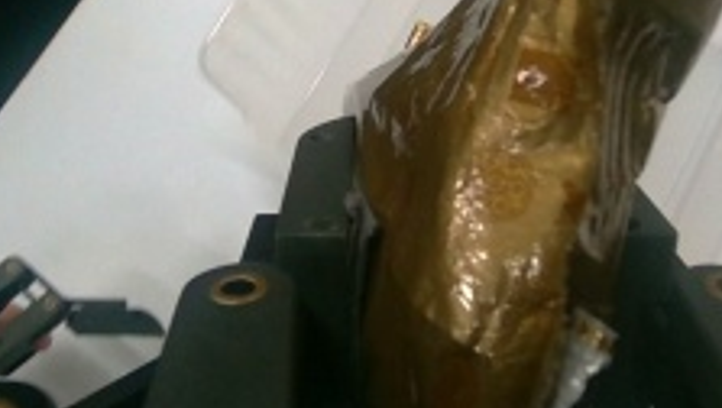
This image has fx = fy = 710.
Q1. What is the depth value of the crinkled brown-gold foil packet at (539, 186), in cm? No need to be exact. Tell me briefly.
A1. About 7 cm.

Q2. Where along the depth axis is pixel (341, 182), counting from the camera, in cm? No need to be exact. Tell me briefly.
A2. About 9 cm from the camera.

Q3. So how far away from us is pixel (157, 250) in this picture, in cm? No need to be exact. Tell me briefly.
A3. Somewhere near 39 cm.

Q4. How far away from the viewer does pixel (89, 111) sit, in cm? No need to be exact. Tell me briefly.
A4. Roughly 47 cm from the viewpoint.

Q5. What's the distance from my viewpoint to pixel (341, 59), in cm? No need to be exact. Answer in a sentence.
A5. The camera is 30 cm from pixel (341, 59).

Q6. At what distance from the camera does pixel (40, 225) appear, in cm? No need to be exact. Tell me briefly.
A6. About 44 cm from the camera.

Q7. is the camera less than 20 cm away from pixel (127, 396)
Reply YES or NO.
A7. YES

